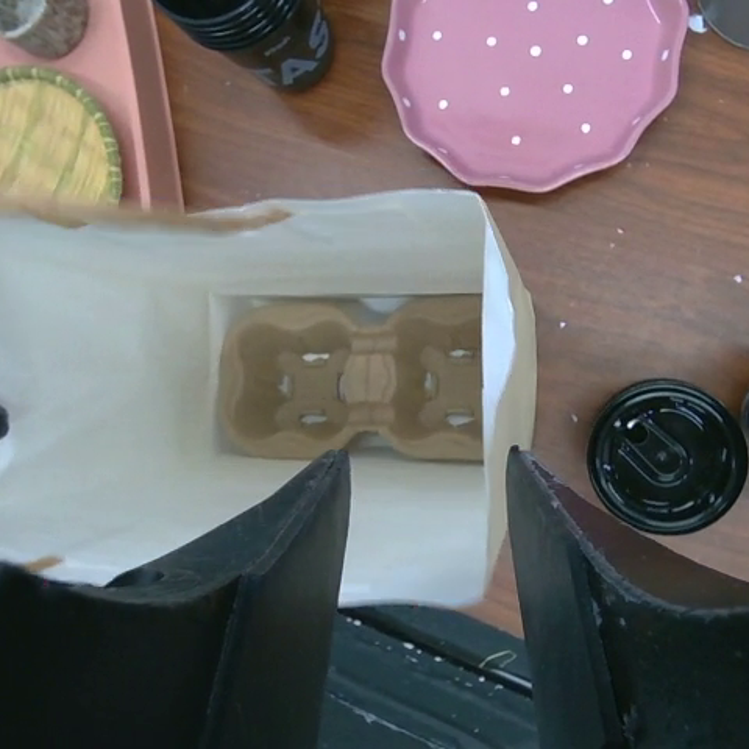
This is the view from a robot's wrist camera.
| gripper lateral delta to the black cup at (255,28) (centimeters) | left by 10 |
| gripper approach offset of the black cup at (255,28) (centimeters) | 30 |
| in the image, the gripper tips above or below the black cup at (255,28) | below |
